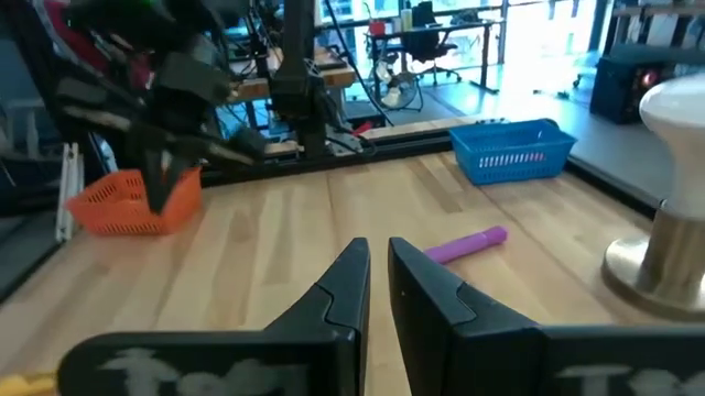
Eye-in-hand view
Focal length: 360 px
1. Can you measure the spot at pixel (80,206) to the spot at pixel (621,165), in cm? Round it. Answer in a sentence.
Measured in 3D, the distance from the spot at pixel (80,206) to the spot at pixel (621,165) is 280 cm.
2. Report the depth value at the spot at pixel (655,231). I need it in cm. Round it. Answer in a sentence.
Relative to the camera, the spot at pixel (655,231) sits at a depth of 30 cm.
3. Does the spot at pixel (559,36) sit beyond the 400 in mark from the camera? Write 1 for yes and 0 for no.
0
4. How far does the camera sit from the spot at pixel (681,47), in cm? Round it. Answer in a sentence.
Looking through the camera, the spot at pixel (681,47) is about 279 cm away.
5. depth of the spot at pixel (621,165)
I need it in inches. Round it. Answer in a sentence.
From the lens, the spot at pixel (621,165) is about 91 in away.
